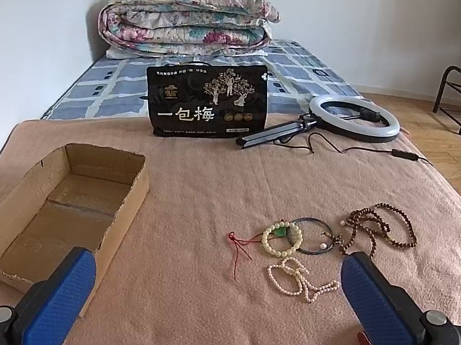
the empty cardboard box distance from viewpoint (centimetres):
42.6
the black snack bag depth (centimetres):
59.3
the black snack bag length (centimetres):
24.5
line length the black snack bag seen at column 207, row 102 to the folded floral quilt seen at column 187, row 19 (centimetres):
72.8
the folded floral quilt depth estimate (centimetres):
113.7
